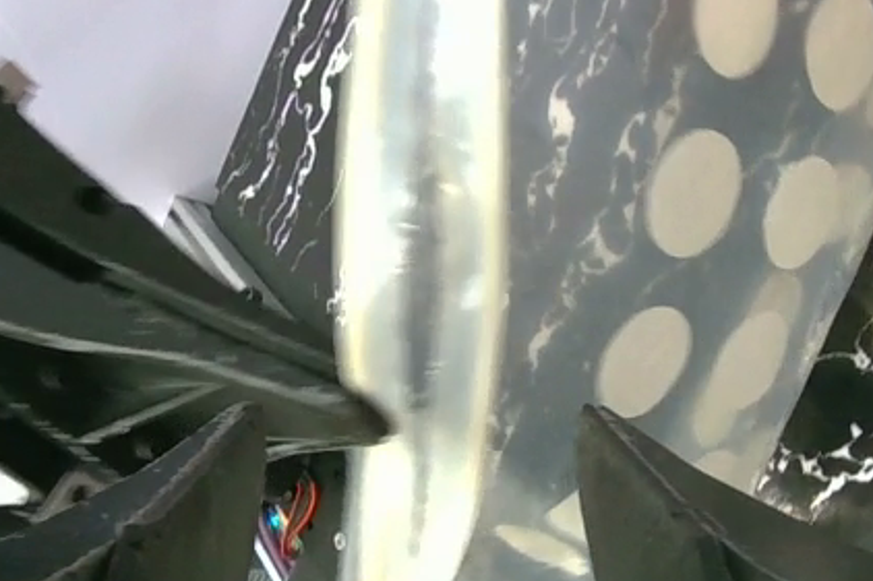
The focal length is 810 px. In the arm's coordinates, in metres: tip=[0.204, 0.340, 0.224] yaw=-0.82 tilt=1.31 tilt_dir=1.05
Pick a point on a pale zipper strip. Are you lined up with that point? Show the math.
Pale zipper strip: at (420, 187)
Going straight down, the gripper lands at: (484, 434)
Offset right in the picture ~ 0.018 m (as if seen from straight overhead; perspective puts the point's pixel left of the landing spot)
Offset up in the picture ~ 0.037 m
Picture right, in the arm's axes = (cos(yaw), sin(yaw)) = (cos(-0.82), sin(-0.82)) = (0.682, -0.731)
Picture up, in the arm's axes = (-sin(yaw), cos(yaw)) = (0.731, 0.682)
Move = offset right * picture right + offset up * picture up = 0.018 * (0.682, -0.731) + 0.037 * (0.731, 0.682) = (0.039, 0.012) m
New position = tip + move = (0.204, 0.340) + (0.039, 0.012) = (0.243, 0.352) m
Length of the move = sqrt(0.039**2 + 0.012**2) = 0.041 m
Lined up (within 0.02 m)? 0.041 >= 0.02, so no
